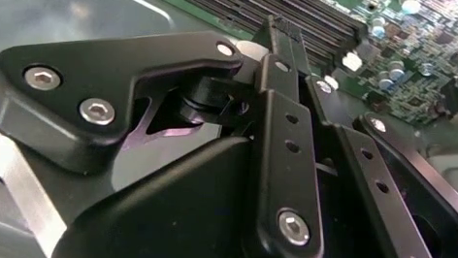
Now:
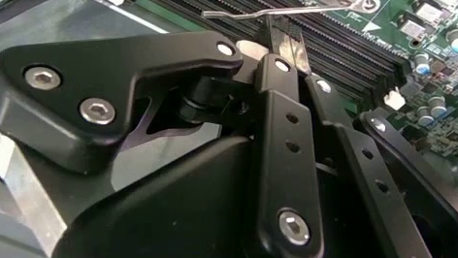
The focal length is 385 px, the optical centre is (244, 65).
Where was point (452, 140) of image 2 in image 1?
[413, 105]
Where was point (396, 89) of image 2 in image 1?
[353, 51]
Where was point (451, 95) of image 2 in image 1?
[409, 59]
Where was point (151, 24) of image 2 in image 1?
out of view
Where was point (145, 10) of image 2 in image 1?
out of view
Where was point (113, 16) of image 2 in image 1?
out of view
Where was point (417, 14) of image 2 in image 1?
out of view
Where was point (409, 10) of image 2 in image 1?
out of view
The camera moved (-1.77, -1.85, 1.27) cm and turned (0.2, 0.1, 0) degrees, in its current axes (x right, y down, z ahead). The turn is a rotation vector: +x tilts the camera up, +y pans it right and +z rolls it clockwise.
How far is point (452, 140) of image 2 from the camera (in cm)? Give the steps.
Match in image 1: (413, 105)
Lens distortion: small
Without the rotation = (413, 105) rotated by (-0.2, -0.1, 0) degrees = (412, 106)
Parallax in x = 412 - 452 = -40 px
Pixels from centre = 412 - 244 = 168 px
Depth = (focal length × move right - pixels from centre × move ahead) / parallax = (385 × (-1.77) - 168 × 1.27) / (-40) = (-681.45 - 213.36) / (-40) = -894.81 / (-40) = 22.4 cm
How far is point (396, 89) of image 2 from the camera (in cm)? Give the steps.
Match in image 1: (353, 51)
Lens distortion: small
Without the rotation = (353, 51) rotated by (-0.2, -0.1, 0) degrees = (352, 52)
Parallax in x = 352 - 396 = -44 px
Pixels from centre = 352 - 244 = 108 px
Depth = (focal length × move right - pixels from centre × move ahead) / parallax = (385 × (-1.77) - 108 × 1.27) / (-44) = (-681.45 - 137.16) / (-44) = -818.61 / (-44) = 18.6 cm
